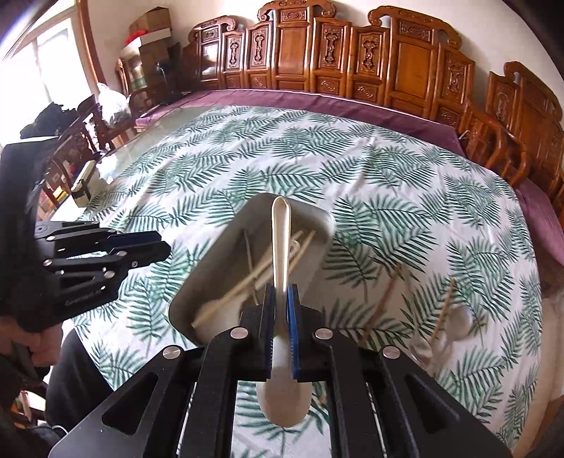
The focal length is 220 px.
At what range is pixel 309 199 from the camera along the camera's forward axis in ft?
1.16

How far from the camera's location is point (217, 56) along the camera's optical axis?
116.2 cm

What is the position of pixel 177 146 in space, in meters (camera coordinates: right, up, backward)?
(-0.299, 0.264, -0.537)

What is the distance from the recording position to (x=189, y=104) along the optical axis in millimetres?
1187

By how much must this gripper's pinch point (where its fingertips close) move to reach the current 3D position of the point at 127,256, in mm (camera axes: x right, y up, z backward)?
(-115, 23, -3)

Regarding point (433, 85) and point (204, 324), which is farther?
point (433, 85)

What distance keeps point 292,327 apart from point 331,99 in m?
1.21

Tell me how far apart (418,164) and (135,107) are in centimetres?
184.5

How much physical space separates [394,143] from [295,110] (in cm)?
32.7

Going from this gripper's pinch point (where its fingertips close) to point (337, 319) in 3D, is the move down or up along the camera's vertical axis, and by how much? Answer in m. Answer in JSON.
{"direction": "down", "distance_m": 0.060}

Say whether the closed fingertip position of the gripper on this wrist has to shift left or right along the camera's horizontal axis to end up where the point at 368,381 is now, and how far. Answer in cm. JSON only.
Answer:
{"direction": "right", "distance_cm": 3.2}

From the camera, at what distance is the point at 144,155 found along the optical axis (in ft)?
1.78

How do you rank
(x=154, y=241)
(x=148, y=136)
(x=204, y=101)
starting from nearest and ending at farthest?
(x=154, y=241), (x=148, y=136), (x=204, y=101)

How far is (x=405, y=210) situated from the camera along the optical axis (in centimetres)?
32.9

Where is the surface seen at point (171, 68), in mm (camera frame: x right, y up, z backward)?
(-891, 1382, -1193)

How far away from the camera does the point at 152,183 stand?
1.418 ft

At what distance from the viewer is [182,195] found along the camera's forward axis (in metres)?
0.40

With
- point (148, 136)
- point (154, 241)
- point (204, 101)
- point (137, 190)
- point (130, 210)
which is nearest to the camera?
point (154, 241)

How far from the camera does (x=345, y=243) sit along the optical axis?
30.0cm

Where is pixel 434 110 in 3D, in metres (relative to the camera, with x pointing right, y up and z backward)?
(0.813, 0.676, -0.783)

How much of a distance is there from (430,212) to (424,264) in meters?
0.12

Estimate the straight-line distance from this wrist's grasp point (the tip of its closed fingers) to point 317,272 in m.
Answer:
0.15

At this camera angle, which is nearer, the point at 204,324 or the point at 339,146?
the point at 204,324

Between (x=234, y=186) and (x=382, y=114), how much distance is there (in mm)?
876

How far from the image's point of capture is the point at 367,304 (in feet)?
0.80

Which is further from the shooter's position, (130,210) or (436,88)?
(436,88)

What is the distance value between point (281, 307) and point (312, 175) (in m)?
0.33
